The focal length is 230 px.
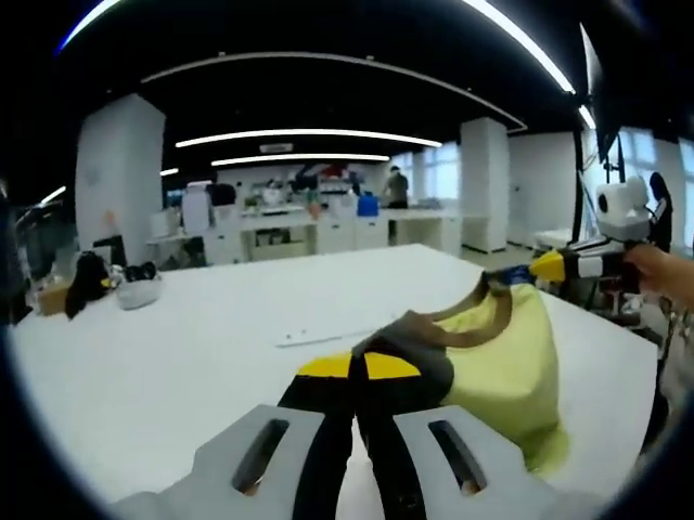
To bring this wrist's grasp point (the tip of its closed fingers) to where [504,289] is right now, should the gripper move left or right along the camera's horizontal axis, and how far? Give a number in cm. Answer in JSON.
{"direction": "right", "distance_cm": 16.2}

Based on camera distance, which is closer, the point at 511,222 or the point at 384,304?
the point at 384,304

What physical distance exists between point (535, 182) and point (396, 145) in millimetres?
3723

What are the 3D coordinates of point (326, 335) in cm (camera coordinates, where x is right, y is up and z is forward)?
(-5.8, -15.8, 43.8)

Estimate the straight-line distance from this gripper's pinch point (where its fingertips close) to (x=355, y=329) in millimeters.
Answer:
346

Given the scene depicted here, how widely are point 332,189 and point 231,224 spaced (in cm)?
370.5

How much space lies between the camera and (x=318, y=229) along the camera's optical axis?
8.133 feet

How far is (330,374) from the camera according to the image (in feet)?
0.282

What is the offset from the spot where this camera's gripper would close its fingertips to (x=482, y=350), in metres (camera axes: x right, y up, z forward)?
(0.106, -0.027, 0.033)

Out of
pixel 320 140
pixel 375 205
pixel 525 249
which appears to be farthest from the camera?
pixel 320 140

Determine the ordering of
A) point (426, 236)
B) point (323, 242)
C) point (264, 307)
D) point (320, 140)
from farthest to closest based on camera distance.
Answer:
1. point (320, 140)
2. point (426, 236)
3. point (323, 242)
4. point (264, 307)

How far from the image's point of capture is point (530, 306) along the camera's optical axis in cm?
18.0

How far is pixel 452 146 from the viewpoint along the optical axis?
14.814 feet

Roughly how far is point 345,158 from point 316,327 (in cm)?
575.4

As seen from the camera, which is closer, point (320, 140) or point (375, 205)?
point (375, 205)

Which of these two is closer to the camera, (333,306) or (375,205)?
(333,306)

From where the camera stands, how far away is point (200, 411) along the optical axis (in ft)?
0.704

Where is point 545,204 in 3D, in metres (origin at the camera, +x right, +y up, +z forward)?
(3.506, 0.958, 3.093)

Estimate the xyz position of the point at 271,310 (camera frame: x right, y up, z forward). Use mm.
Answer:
(-210, -135, 534)

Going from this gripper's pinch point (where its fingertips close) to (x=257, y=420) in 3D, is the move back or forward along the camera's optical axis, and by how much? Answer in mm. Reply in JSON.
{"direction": "back", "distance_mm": 71}

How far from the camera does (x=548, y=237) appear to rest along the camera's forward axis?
1.545 meters

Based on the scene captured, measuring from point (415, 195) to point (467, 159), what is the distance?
6.832 ft

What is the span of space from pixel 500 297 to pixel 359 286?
0.497 meters

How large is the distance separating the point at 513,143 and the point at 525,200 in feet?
4.123

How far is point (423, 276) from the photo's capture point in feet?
2.448

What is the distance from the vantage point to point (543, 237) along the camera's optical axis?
5.298 ft

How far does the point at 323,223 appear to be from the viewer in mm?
2486
